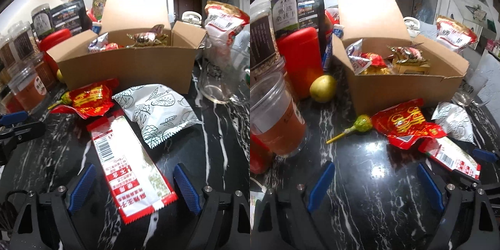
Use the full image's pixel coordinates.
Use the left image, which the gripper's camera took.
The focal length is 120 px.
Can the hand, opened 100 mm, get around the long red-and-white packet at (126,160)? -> Yes.
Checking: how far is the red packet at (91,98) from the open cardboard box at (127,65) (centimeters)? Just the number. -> 7.2
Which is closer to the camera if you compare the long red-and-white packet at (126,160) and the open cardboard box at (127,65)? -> long red-and-white packet
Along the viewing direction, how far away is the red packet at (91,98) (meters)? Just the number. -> 0.160
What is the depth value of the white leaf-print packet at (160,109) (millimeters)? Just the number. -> 115
